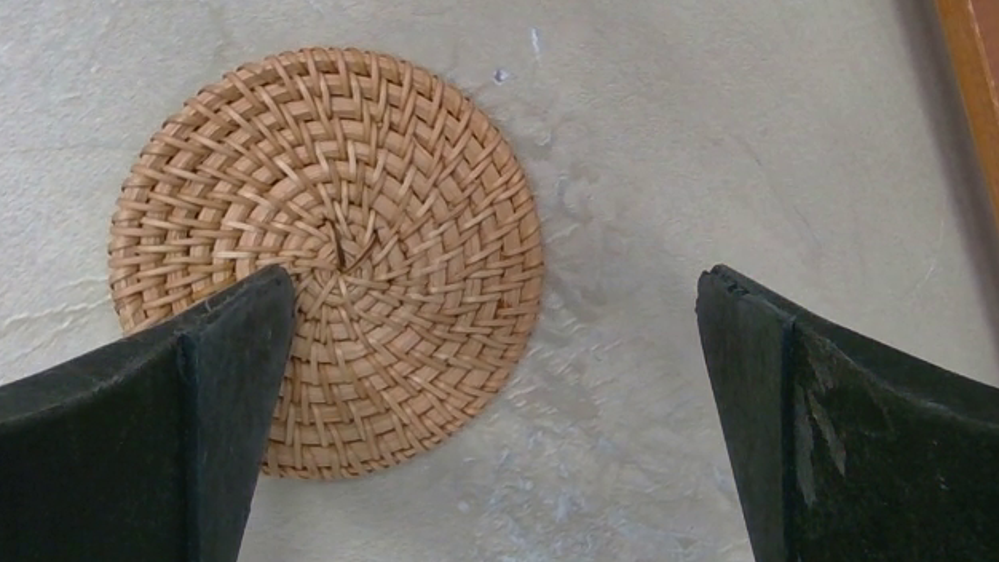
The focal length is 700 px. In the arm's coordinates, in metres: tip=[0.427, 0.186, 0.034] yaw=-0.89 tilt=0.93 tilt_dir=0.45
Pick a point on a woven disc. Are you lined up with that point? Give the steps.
Woven disc: pixel (331, 170)
Spot straight below the gripper: (470, 271)
Gap right in the picture: about -0.033 m
Gap up in the picture: about 0.024 m
Picture right, in the arm's axes = (cos(yaw), sin(yaw)) = (cos(-0.89), sin(-0.89)) = (0.629, -0.777)
Picture up, in the arm's axes = (-sin(yaw), cos(yaw)) = (0.777, 0.629)
Move = gap right * picture right + gap up * picture up = -0.033 * (0.629, -0.777) + 0.024 * (0.777, 0.629) = (-0.002, 0.041) m
Target = tip + move = (0.427, 0.186) + (-0.002, 0.041) = (0.425, 0.227) m
Distance to move = sqrt((-0.002)^2 + 0.041^2) = 0.041 m
Lined up (within 0.02 m)? 0.041 >= 0.02, so no
